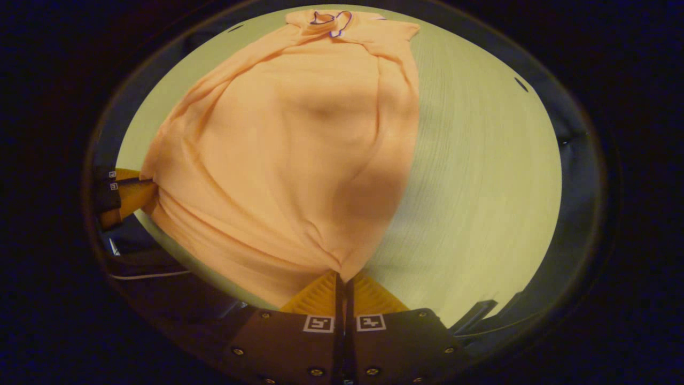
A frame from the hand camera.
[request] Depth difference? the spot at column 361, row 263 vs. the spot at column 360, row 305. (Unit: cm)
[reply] About 3.7cm
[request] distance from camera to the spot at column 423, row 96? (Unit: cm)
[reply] About 11.8cm
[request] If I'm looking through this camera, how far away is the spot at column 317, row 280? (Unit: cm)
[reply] About 11.3cm
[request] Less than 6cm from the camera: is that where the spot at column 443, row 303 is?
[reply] No
